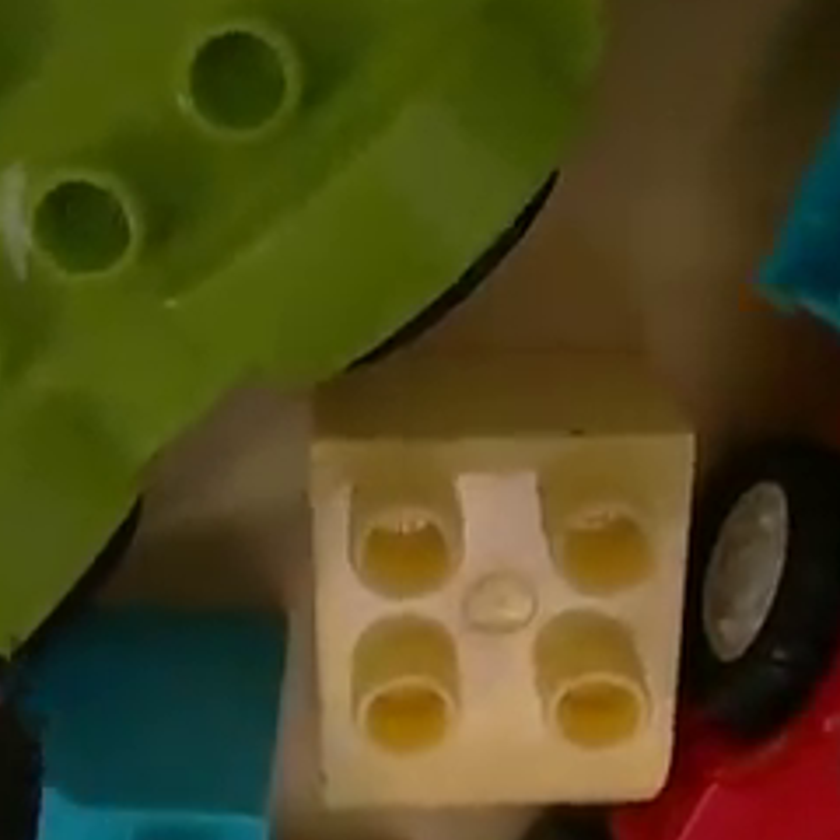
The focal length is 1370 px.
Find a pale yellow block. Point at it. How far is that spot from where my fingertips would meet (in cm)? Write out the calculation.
Where the fingertips would meet: pixel (439, 736), depth ~ 9.5 cm
Pale yellow block: pixel (498, 498), depth ~ 11.5 cm
Forward = object depth - fingertip depth = 11.5 - 9.5 = 2.0 cm
Right of the fingertips ~ 0.5 cm
Down from the fingertips ~ -1.3 cm
Total distance = sqrt(forward**2 + right**2 + down**2) = sqrt(2.0**2 + 0.5**2 + (-1.3)**2) = 2.4 cm
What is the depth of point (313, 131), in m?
0.102
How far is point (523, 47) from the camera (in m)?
0.101
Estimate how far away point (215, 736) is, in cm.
12.3
